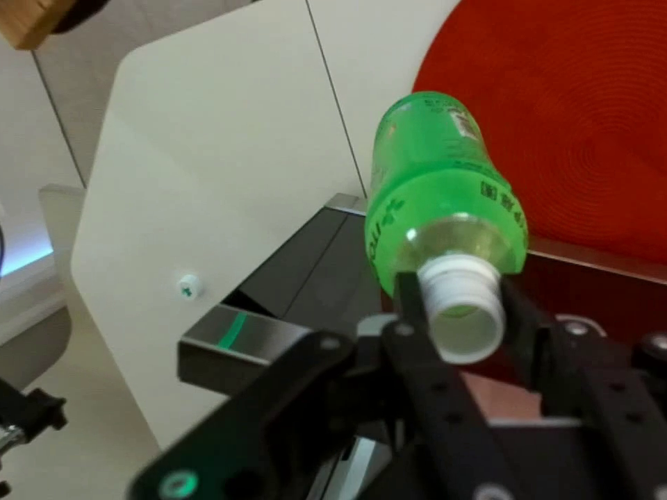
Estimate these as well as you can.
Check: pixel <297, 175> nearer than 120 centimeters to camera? yes
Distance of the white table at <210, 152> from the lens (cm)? roughly 58 centimeters
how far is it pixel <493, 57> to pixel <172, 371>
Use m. roughly 0.59 meters
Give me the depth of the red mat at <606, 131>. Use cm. roughly 44 centimeters
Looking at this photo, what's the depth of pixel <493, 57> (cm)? roughly 45 centimeters
